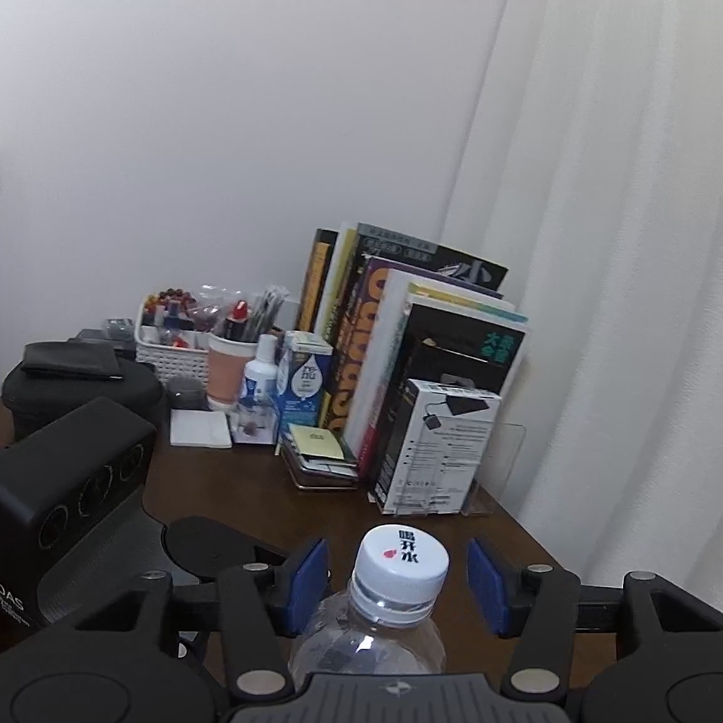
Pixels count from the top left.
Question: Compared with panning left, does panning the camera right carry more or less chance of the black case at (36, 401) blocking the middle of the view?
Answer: less

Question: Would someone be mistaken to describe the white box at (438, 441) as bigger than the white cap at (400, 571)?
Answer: no

